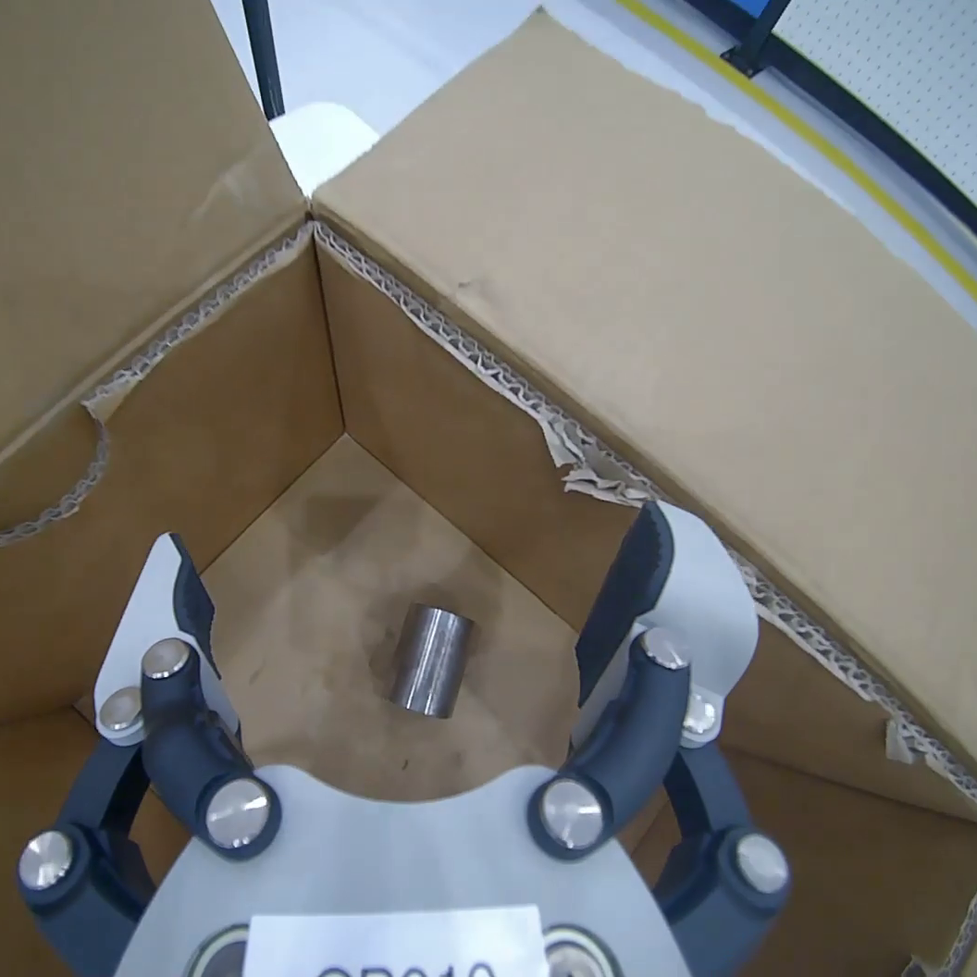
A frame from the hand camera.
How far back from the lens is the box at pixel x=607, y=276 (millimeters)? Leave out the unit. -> 136
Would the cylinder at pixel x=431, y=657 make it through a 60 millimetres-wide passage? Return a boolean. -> True
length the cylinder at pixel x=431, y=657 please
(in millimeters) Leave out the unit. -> 50
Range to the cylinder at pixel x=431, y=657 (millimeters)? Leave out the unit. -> 223
